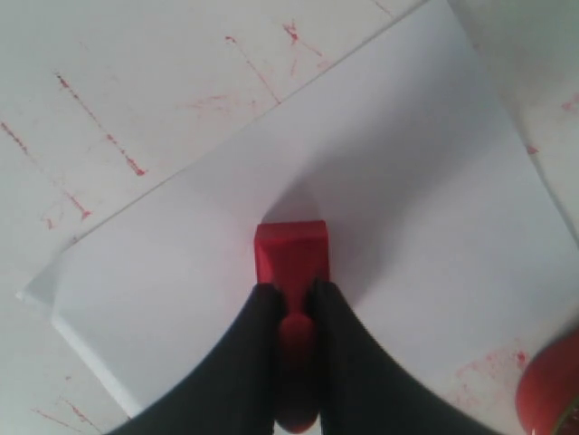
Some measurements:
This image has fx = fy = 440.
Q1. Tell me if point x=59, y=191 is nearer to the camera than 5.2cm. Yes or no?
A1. no

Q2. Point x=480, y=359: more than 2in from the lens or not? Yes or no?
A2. yes

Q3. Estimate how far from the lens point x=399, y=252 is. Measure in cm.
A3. 13.4

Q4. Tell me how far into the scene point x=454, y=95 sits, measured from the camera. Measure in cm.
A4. 12.2

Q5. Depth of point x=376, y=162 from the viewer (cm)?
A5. 12.6

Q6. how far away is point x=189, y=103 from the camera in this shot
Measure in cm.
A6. 11.9

